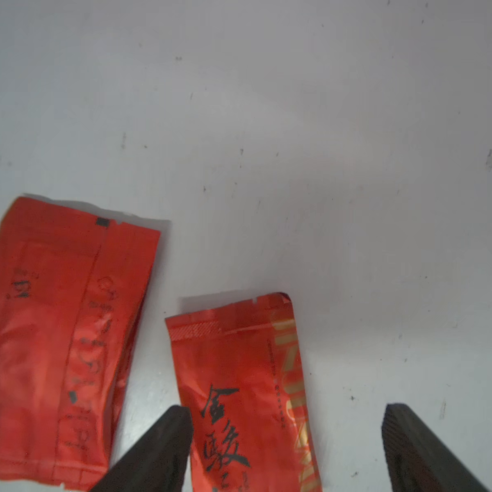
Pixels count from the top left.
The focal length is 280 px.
In this image, the tea bag at 240,396 sits on the gripper's left.
